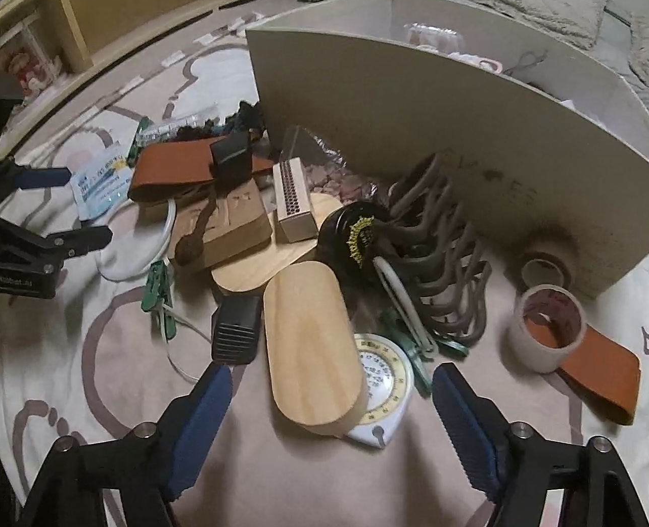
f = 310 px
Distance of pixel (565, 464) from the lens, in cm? 4.8 centimeters
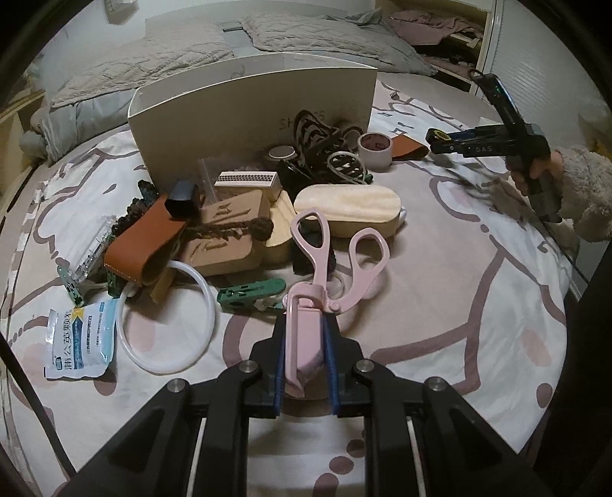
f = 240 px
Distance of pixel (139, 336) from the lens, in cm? 13.4 centimeters
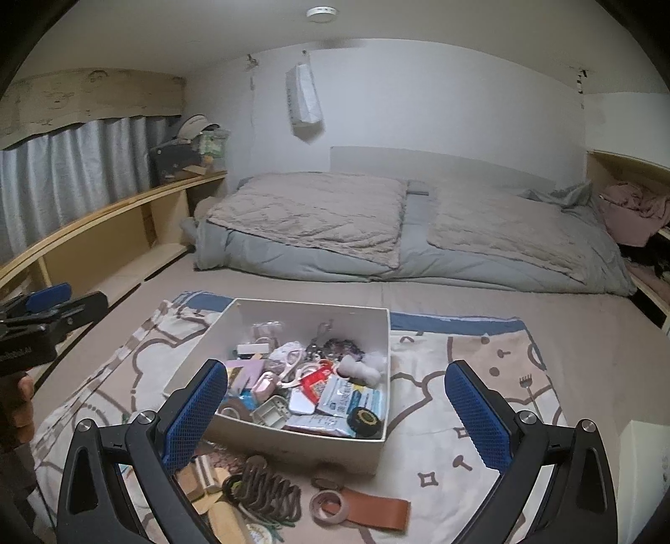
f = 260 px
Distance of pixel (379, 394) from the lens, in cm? 39.4 centimeters
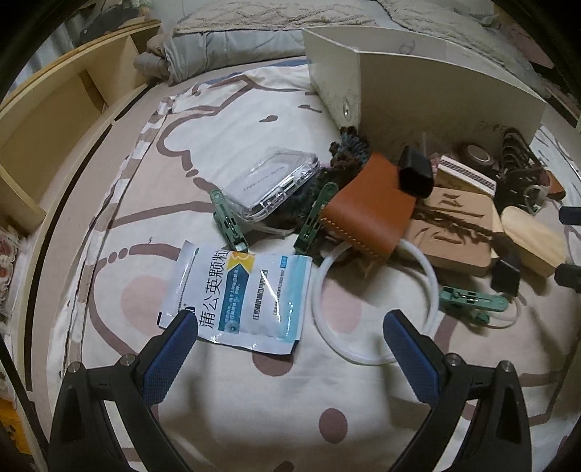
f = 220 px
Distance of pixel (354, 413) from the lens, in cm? 9.7 centimeters
